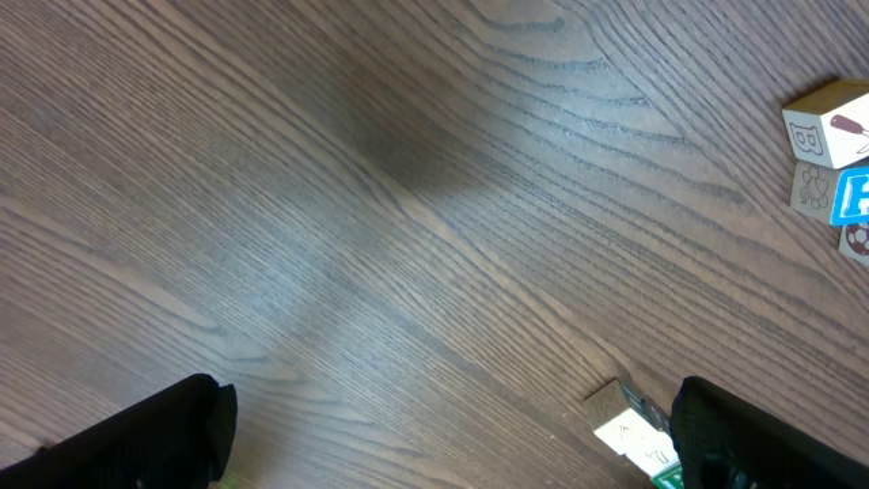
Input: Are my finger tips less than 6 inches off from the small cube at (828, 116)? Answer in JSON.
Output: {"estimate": false}
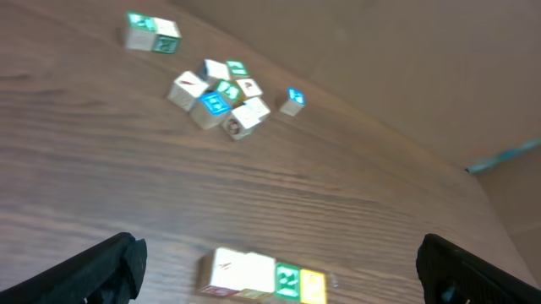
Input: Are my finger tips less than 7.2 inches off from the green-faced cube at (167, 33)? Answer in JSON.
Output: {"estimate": false}
